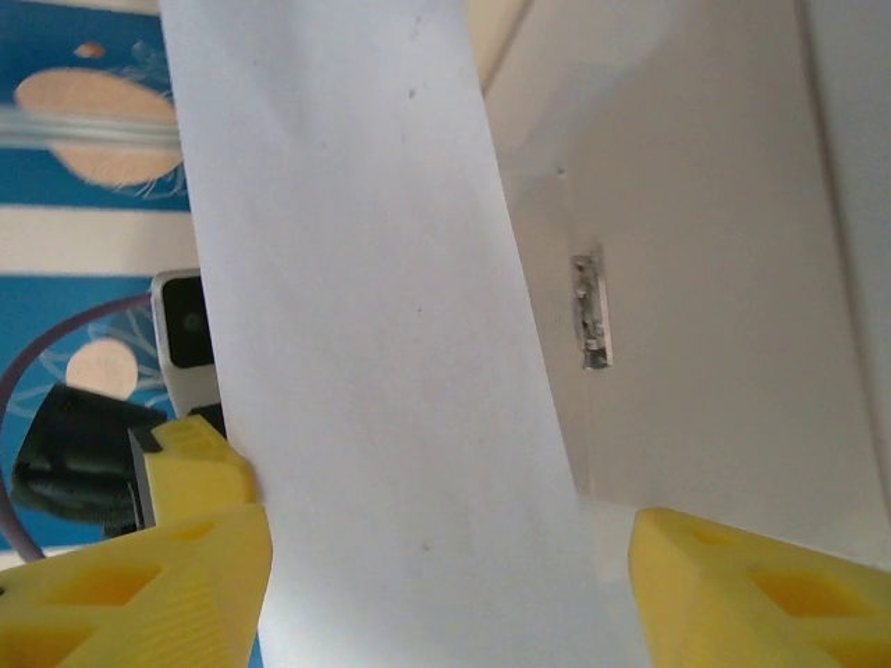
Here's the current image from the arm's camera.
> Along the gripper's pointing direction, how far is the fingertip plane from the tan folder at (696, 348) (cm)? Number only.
21.9
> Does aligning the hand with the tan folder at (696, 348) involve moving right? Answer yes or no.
yes
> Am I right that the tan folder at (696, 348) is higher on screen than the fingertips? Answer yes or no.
yes
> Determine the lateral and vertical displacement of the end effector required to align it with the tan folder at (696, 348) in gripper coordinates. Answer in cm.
right 14.8 and down 8.2
